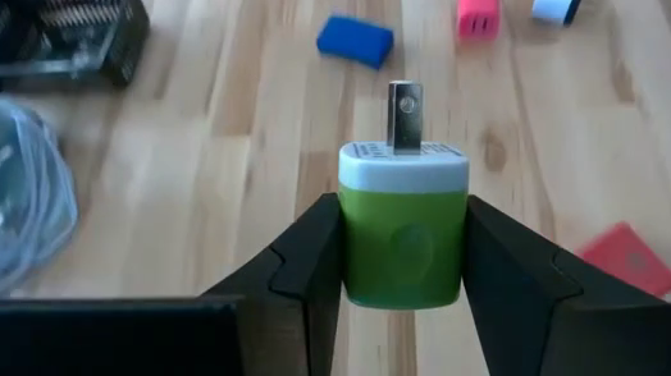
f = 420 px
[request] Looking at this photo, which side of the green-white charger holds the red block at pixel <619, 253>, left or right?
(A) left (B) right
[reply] B
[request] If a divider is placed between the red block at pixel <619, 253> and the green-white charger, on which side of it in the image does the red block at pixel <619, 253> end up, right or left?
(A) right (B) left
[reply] A
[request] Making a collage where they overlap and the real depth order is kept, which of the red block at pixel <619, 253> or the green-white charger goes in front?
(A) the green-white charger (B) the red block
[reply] A
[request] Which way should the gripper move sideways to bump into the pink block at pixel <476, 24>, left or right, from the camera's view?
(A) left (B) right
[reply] B
